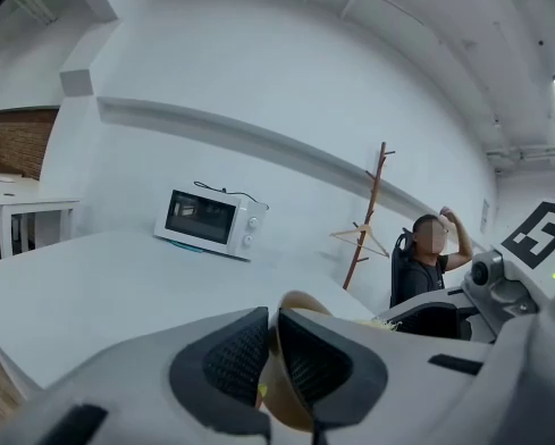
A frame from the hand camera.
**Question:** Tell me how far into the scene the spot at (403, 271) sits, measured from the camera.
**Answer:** around 836 mm

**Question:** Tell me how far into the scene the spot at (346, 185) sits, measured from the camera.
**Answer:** around 1300 mm

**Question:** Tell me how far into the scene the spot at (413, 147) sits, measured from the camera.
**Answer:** around 1259 mm

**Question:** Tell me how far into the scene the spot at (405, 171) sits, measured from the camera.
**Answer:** around 1259 mm

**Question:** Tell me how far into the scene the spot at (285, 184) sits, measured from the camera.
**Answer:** around 1204 mm

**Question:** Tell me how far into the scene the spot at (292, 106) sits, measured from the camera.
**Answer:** around 1014 mm

